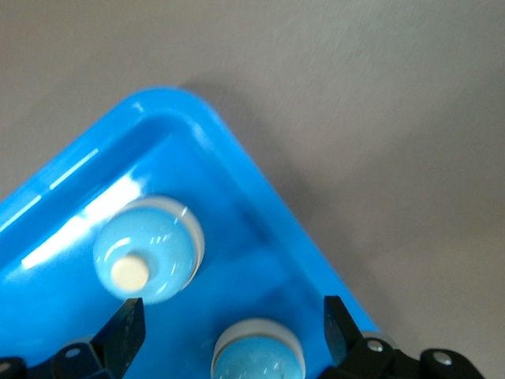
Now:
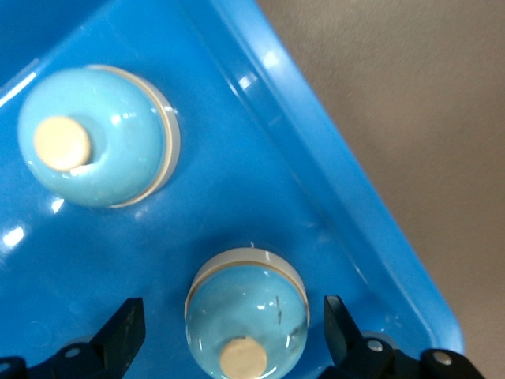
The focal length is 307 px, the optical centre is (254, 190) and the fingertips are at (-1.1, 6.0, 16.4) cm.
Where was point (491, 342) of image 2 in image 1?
out of view
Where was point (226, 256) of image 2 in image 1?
[242, 327]
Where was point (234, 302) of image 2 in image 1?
[248, 367]
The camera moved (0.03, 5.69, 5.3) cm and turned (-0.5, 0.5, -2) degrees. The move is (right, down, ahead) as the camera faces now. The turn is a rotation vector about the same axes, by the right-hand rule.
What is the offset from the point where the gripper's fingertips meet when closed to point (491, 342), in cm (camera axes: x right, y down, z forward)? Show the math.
In image 1: out of view, so can't triangulate
Depth by eye ≈ 17.2 cm
Right of the camera ≈ 13.5 cm
Down from the camera ≈ 8.6 cm
Offset = (right, down, depth) - fingertips = (13.5, 8.6, 17.2) - (-1.1, 6.0, 16.4) = (14.6, 2.6, 0.8) cm
If I closed now, would that point be between the fingertips? no
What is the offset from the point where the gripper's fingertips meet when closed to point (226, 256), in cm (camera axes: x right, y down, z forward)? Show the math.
In image 1: (242, 327)
Lens distortion: small
Without the rotation = (242, 327) rotated by (0.5, -0.5, 2) degrees = (235, 323)
Shift in y = 323 - 256 = 67 px
Pixels from centre = 323 - 190 = 133 px
Depth = (focal length · move down - pixels from centre · move ahead) / shift = (307 · 5.69 - 133 · 5.3) / 67 = (1746.83 - 704.9) / 67 = 1041.93 / 67 = 15.6 cm
Right of the camera = (x - centre x) · depth / focal length = (226 - 254) · 15.6 / 307 = -1.4 cm
Down from the camera = (y - centre y) · depth / focal length = (256 - 190) · 15.6 / 307 = 3.4 cm
Offset = (right, down, depth) - fingertips = (-1.4, 3.4, 15.6) - (-1.1, 6.0, 16.4) = (-0.3, -2.6, -0.8) cm
If I closed now, would that point be between the fingertips? no
